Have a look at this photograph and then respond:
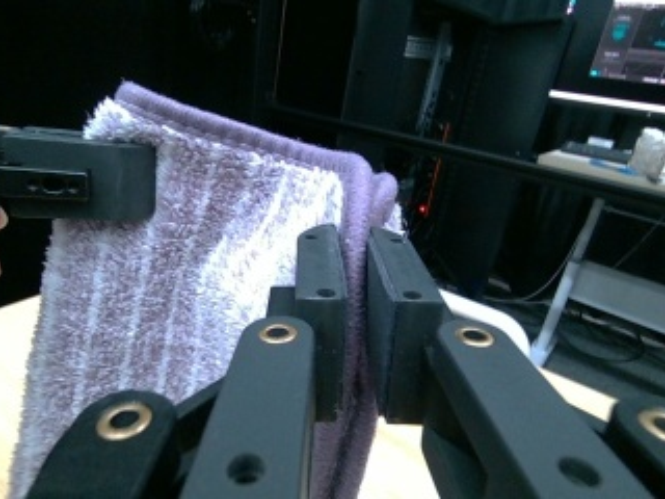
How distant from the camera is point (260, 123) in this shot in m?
1.512

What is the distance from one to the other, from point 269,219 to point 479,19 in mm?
1878

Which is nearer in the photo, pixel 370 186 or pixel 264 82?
pixel 370 186

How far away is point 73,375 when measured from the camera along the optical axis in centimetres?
13.3

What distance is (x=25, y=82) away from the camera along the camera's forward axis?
3.524 ft

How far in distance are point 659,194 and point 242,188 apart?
1.073 meters

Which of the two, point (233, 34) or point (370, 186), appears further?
point (233, 34)

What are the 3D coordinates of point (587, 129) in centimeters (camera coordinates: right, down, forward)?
(99.6, -46.9, 180.6)

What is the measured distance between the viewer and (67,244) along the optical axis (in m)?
0.135

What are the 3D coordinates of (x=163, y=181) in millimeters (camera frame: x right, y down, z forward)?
(-50, -20, 130)

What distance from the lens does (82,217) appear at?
131 millimetres

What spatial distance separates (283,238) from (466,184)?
6.183ft

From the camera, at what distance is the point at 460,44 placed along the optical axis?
6.181 ft

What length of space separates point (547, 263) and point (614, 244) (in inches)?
11.04

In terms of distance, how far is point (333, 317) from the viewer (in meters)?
0.078

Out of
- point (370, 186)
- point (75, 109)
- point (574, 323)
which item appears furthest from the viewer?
point (574, 323)

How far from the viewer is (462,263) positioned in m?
1.843

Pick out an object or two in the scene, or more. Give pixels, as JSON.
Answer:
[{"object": "rack", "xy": [487, 312]}]
